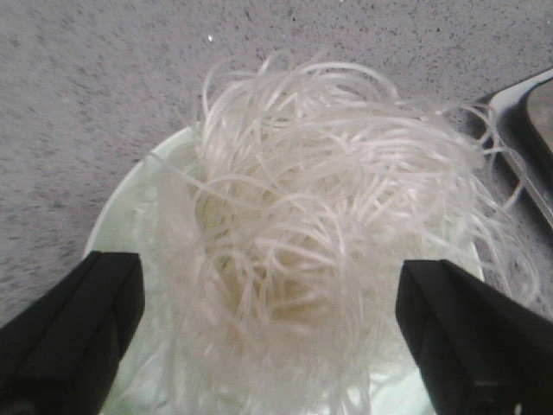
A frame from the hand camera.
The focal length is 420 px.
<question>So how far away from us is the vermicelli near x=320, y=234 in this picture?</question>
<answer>about 0.143 meters</answer>
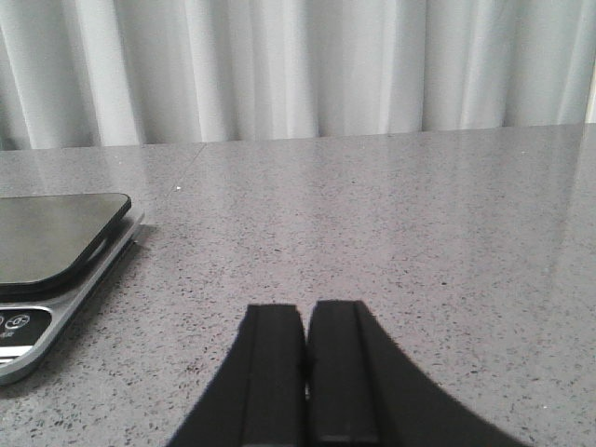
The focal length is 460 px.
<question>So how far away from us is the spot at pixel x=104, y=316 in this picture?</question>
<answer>about 0.291 meters</answer>
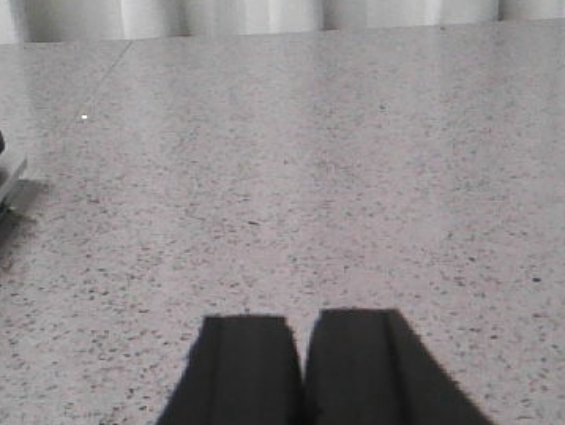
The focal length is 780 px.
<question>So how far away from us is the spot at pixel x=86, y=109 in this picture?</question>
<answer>about 0.518 meters</answer>
